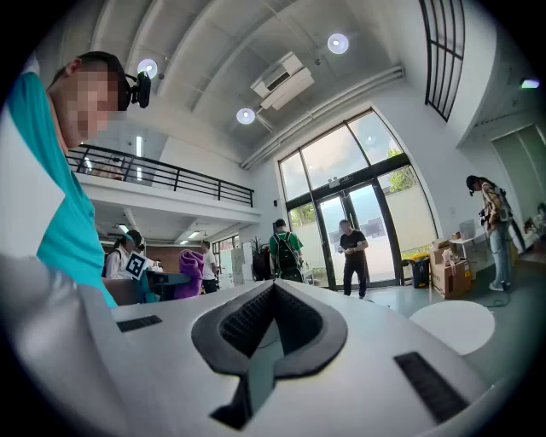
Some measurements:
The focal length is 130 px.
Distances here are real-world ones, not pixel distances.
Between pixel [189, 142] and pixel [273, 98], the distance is 105.1 inches.
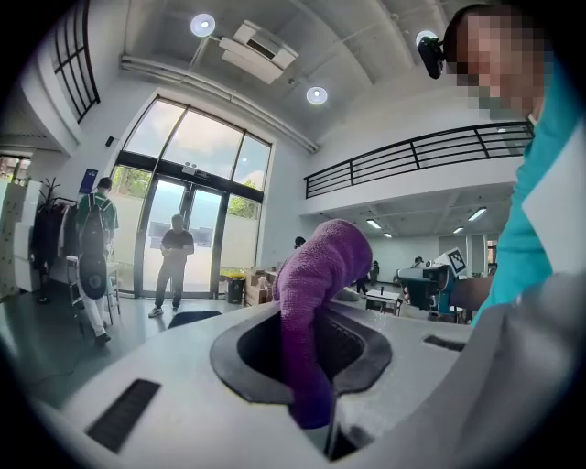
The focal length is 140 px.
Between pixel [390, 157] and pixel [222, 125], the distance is 159.0 inches.
